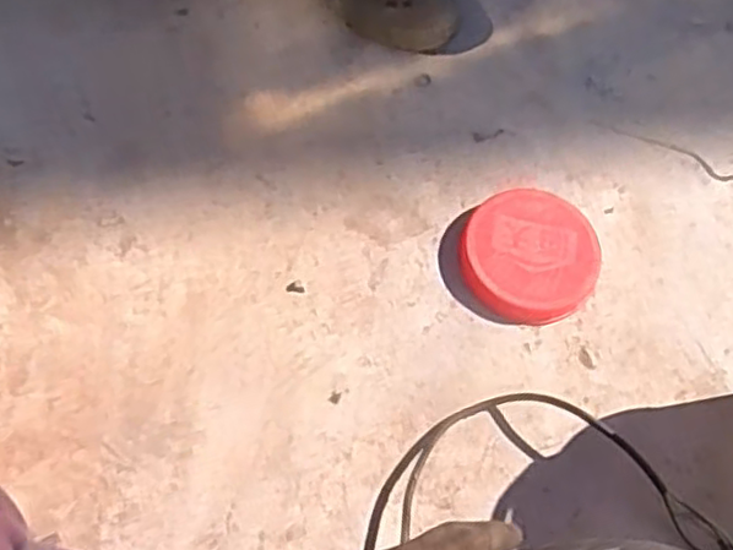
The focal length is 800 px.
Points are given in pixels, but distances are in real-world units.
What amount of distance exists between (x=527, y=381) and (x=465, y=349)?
0.06 m

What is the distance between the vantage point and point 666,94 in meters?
0.85

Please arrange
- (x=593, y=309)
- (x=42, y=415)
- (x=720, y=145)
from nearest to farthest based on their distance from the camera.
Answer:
(x=42, y=415) → (x=593, y=309) → (x=720, y=145)

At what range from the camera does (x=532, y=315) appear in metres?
0.71

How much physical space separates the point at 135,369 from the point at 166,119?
0.25 meters

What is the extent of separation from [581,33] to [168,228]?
0.50 metres

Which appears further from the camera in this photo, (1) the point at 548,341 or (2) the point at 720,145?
(2) the point at 720,145

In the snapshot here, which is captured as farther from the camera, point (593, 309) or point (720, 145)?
point (720, 145)

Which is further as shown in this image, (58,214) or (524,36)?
(524,36)

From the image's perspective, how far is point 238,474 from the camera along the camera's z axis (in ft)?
2.11

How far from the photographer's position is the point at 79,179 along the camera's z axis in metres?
0.76

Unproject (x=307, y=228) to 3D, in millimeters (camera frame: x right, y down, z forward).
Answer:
(-51, -43, 751)

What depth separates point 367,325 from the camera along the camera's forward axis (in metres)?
0.71

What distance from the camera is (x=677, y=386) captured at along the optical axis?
0.70 meters

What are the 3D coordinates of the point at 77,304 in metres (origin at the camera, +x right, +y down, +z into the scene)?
(-0.236, 0.025, 0.703)

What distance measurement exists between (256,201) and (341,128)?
0.384ft

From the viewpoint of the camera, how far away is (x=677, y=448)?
2.210 ft

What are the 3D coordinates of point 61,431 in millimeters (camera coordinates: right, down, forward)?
(-232, 122, 653)

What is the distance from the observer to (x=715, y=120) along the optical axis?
84.0 cm

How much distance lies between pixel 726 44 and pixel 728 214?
0.24 m

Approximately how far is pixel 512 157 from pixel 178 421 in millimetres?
404

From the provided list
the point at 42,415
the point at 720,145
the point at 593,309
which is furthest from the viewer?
the point at 720,145

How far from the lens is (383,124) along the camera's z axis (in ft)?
2.65
